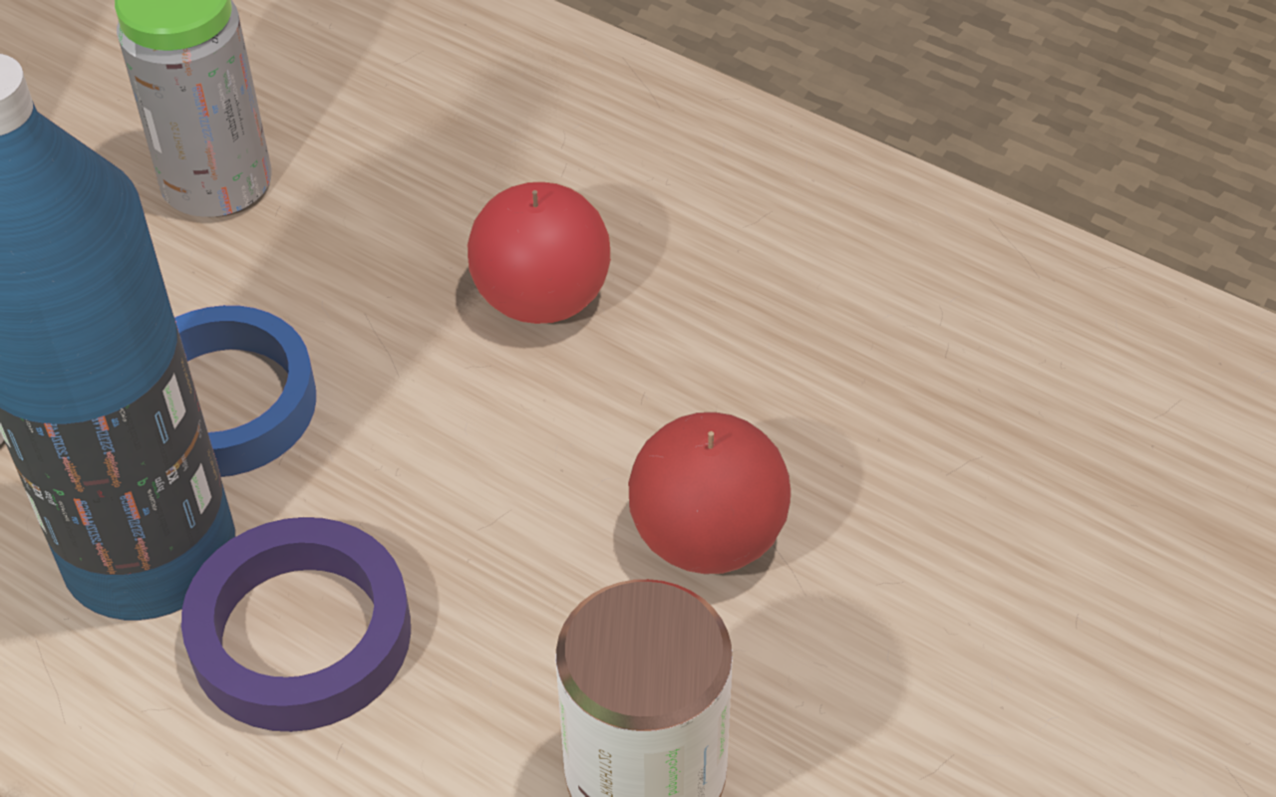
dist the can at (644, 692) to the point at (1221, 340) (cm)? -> 43.6 cm.
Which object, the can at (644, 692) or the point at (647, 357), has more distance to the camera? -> The point at (647, 357).
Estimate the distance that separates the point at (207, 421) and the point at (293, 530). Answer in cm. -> 10.8 cm.
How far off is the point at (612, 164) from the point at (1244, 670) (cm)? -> 46.2 cm.
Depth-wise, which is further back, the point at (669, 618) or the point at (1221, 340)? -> The point at (1221, 340).
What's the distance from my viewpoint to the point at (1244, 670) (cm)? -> 94.3 cm.
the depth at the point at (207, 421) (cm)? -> 104.5 cm.
